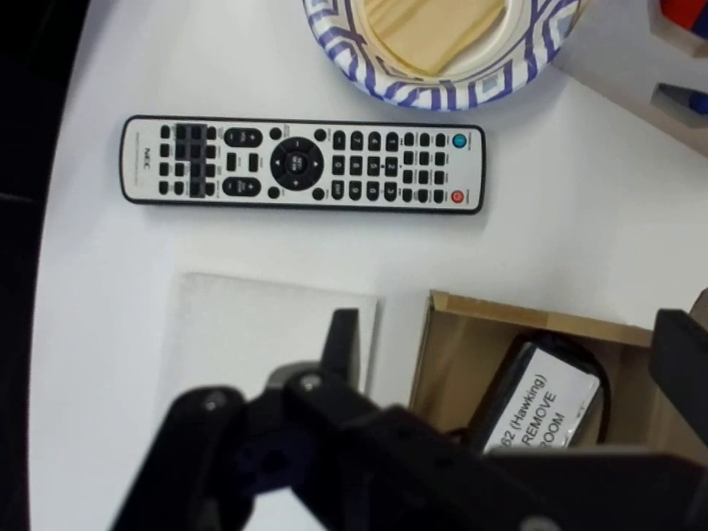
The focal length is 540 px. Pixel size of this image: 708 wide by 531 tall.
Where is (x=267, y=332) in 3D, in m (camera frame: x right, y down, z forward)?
(-0.050, 0.039, 0.324)

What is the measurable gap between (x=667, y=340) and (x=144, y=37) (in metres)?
0.323

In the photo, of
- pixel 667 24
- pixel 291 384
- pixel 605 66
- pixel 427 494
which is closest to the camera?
pixel 427 494

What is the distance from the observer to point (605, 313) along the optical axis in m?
0.306

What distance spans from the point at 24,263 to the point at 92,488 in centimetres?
94.8

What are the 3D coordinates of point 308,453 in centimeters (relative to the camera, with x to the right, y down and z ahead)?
(-0.9, 4.0, 11.7)

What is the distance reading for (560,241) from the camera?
0.308 m

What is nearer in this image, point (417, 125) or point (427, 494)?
point (427, 494)

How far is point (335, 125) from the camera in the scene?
30.1 cm

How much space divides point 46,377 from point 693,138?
1.309 ft

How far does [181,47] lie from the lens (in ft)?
1.085

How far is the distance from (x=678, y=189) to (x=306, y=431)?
11.34 inches

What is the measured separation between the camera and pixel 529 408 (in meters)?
0.278

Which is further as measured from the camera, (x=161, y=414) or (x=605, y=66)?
(x=161, y=414)

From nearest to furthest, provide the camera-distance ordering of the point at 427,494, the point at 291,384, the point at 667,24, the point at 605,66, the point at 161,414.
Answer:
the point at 427,494 < the point at 291,384 < the point at 667,24 < the point at 605,66 < the point at 161,414

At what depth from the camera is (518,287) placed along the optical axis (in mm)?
310

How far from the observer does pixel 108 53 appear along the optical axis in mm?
335

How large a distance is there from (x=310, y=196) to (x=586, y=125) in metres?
0.166

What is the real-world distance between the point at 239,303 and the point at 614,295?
0.724 feet

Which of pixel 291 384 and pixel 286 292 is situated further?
pixel 286 292

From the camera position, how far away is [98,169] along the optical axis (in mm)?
334

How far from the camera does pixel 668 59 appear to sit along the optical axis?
9.84 inches

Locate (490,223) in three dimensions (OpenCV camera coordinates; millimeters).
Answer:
(80, -25, 312)
